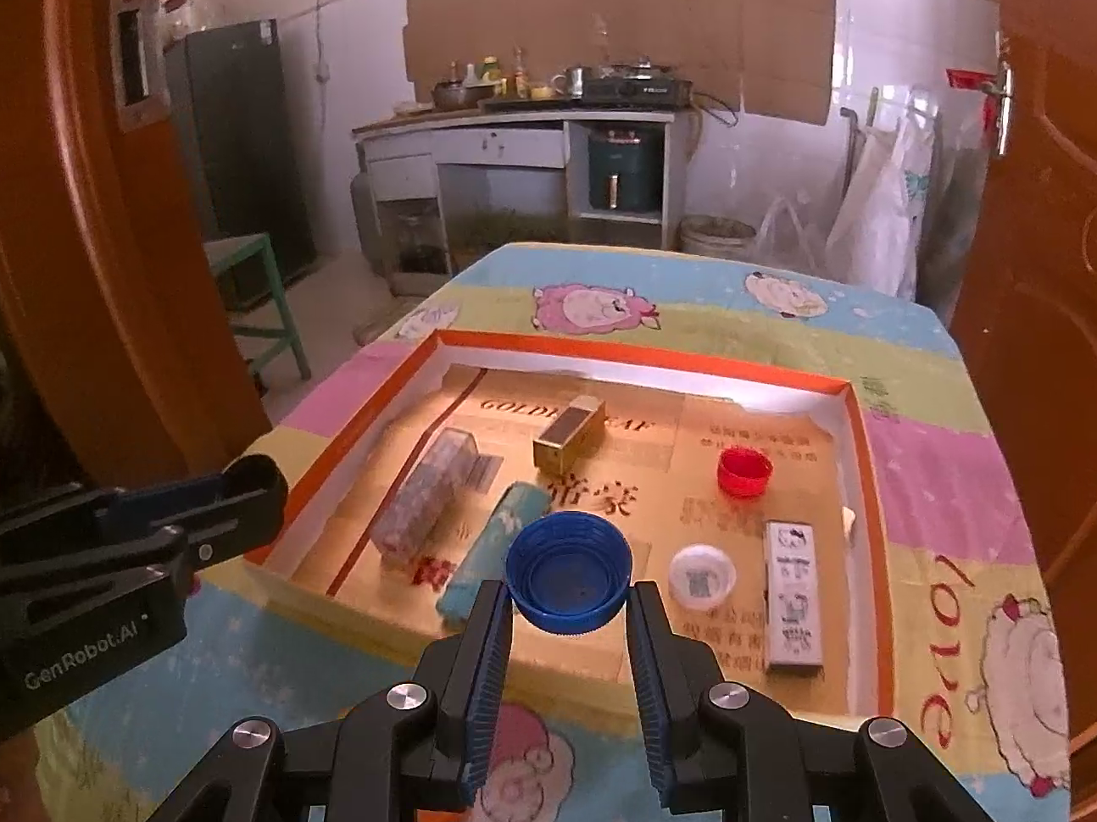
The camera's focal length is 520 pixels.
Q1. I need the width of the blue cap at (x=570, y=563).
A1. 30 millimetres.

